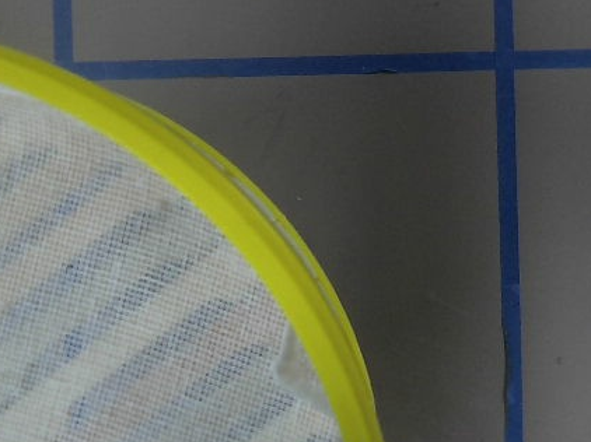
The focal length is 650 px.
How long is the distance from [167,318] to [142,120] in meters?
0.059

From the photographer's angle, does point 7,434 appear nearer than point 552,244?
Yes

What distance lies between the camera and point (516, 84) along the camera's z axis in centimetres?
34.2

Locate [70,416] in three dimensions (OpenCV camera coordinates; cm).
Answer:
(-5.9, 5.1, 17.0)

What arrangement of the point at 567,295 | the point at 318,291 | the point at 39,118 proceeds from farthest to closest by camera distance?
the point at 567,295, the point at 39,118, the point at 318,291

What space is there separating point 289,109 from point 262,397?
0.218 metres

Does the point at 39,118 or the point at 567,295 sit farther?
the point at 567,295

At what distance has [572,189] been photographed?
339mm

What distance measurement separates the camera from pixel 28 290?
0.167 meters

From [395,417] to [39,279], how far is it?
231 millimetres

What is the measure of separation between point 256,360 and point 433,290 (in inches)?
7.98

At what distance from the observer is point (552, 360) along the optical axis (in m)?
0.338

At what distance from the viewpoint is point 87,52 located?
1.163 ft

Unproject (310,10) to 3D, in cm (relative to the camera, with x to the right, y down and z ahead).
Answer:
(0.8, -11.2, 34.9)

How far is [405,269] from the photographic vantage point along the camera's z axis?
1.125ft

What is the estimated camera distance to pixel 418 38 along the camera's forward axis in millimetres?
346

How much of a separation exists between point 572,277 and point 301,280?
10.34 inches

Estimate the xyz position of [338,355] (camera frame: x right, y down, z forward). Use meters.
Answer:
(0.008, 0.025, 0.121)

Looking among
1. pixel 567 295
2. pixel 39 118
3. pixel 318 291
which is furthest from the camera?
pixel 567 295

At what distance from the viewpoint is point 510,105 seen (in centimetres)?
34.2

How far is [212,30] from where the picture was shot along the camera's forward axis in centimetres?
35.2

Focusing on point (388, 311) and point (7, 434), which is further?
point (388, 311)

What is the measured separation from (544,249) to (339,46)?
0.153 metres
